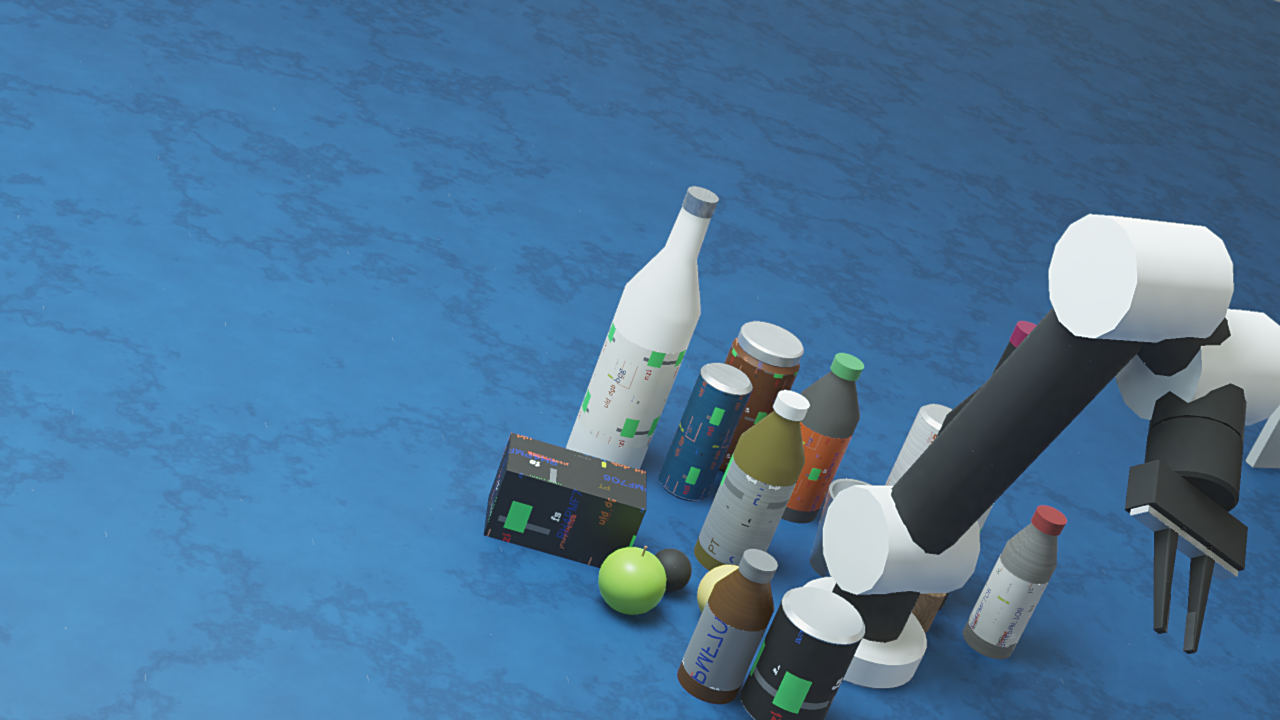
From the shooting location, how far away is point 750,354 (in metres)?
2.01

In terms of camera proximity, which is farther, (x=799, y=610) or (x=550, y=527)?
(x=550, y=527)

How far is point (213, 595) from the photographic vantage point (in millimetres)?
1623

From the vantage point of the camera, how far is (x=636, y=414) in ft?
6.38

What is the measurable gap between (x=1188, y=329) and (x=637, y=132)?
4.462 feet

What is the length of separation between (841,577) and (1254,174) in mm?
2144

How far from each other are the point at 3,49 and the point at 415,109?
523 mm

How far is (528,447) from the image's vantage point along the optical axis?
1.84 m

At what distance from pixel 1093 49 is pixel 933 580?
8.174 feet

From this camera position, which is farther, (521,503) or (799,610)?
(521,503)

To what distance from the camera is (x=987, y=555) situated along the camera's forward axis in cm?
210.2

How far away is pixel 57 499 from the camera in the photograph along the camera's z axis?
5.460ft

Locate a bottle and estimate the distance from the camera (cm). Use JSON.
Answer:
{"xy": [755, 486], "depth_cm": 185.0}

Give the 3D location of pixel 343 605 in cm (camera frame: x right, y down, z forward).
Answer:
(-24.4, 20.2, 166.8)

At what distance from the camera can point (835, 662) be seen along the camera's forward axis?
167.5cm

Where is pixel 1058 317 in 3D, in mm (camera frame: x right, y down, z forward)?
(326, -33, 1579)

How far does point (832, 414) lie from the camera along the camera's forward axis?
1973 millimetres

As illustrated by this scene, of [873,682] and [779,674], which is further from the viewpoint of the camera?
[873,682]
